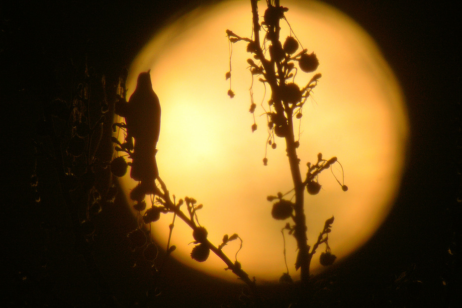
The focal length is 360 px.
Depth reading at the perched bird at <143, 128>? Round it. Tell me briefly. 19 inches.
